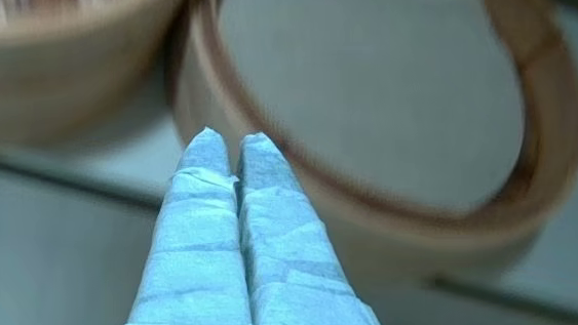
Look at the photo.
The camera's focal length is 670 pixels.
Prompt: Measured from the camera, is the point at x=26, y=19 farther than the point at x=126, y=192? Return a boolean.
Response: false

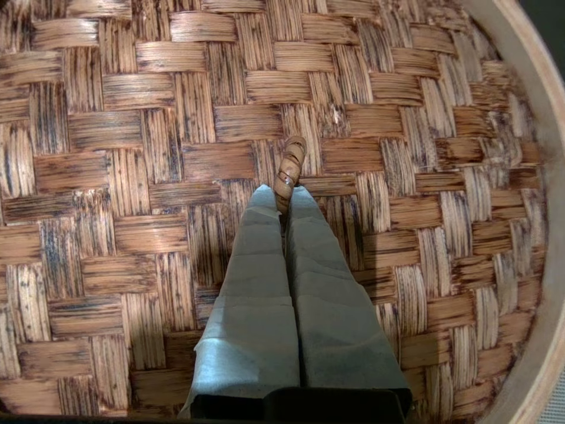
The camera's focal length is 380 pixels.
Prompt: Measured from the camera, is the point at x=69, y=249 farther than the point at x=557, y=206? Return a boolean.
Response: false

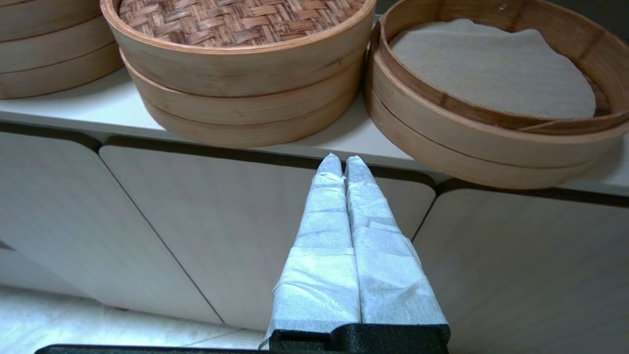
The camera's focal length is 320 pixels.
Prompt: Measured from the camera, is the point at x=299, y=138 farther than the point at x=50, y=191? Return a boolean.
Response: false

